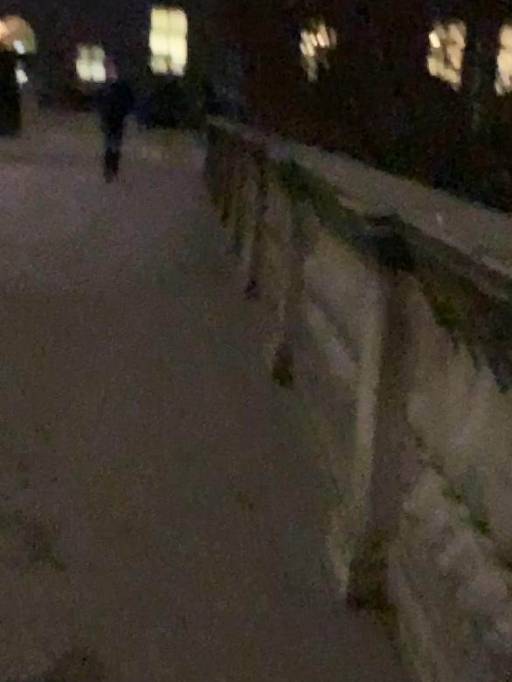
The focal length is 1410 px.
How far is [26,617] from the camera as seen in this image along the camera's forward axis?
3.57 metres

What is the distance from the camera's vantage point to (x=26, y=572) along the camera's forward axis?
391 cm

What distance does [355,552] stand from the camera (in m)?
3.79

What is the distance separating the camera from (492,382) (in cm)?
297

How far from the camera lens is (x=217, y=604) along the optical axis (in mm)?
3716
